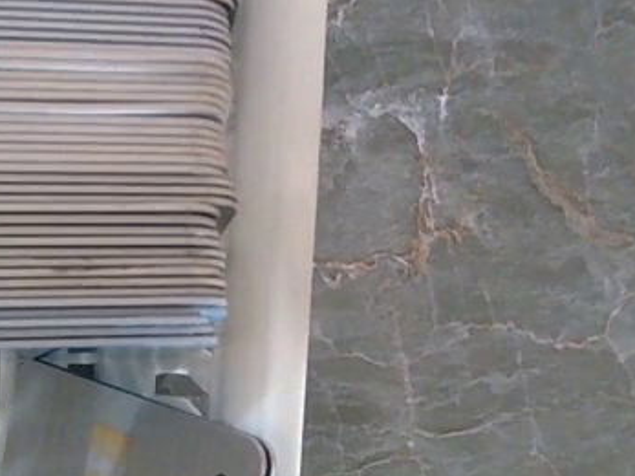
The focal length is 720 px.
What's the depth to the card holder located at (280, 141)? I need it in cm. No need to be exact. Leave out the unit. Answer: 8
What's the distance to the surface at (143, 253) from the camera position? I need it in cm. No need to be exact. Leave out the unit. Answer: 6
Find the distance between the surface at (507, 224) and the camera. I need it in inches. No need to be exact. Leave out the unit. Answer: 5
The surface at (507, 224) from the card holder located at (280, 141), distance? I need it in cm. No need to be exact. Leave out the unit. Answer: 7
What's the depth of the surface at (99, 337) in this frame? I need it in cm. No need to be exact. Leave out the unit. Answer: 6
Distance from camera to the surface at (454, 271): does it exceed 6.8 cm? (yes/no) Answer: Yes.
